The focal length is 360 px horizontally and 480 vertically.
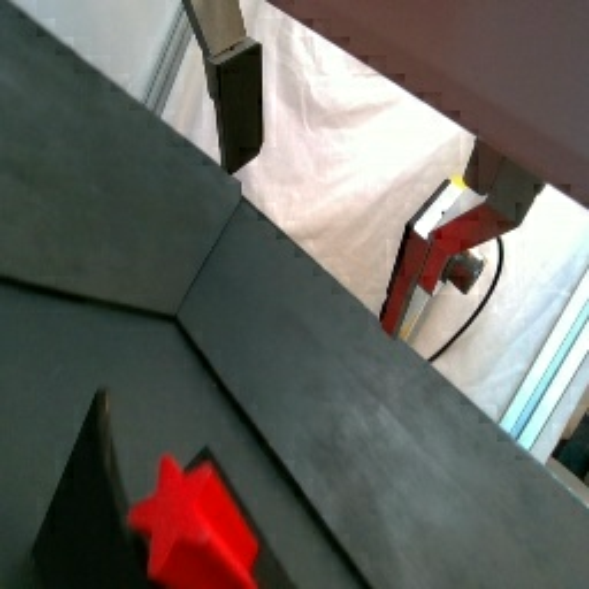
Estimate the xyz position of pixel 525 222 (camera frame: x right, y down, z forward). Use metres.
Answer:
(0.327, -0.077, 0.491)

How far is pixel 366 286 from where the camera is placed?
573 mm

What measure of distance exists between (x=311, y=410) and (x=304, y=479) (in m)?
0.060

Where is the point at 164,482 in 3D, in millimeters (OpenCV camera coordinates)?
(-51, 57, 148)

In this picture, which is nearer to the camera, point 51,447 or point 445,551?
point 51,447

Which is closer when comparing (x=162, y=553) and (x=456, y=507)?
(x=162, y=553)

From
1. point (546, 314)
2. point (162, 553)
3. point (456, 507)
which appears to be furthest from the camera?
point (546, 314)

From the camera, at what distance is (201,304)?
0.483m

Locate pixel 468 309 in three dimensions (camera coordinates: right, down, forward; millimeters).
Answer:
(261, 13, 518)

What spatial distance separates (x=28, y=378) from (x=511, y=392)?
525 mm

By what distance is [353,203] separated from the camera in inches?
23.34

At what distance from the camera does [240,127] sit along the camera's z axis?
0.468 feet

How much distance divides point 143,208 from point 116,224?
1.74 inches

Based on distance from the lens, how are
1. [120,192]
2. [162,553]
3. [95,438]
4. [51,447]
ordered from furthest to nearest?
[120,192], [51,447], [95,438], [162,553]

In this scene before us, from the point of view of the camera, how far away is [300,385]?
416 mm

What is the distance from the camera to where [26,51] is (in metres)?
0.351

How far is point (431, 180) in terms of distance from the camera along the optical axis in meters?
0.544

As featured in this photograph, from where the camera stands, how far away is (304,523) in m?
0.336

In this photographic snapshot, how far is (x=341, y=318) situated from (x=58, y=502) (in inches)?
14.01

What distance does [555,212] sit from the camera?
47.5 cm

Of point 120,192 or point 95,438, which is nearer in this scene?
point 95,438

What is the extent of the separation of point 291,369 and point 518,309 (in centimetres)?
31.4

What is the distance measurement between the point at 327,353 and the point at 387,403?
0.273 ft
